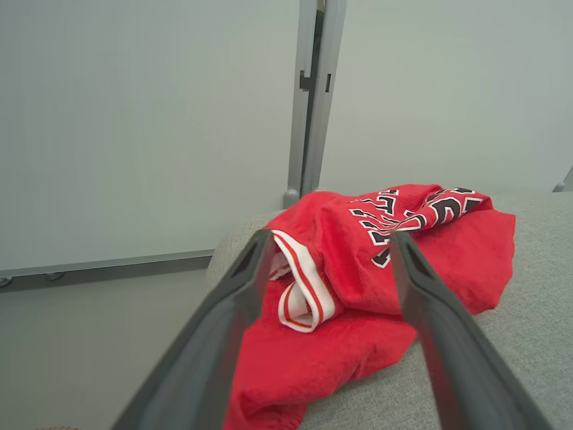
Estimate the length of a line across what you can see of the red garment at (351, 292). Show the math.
Actual size ≈ 15.4 cm
Endpoints: (297, 203), (394, 363)
Size in the image = sqrt((394 - 297)^2 + (363 - 203)^2) = 187 px
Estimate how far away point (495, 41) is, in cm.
65.4
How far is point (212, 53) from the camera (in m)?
0.501
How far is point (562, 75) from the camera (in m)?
0.772
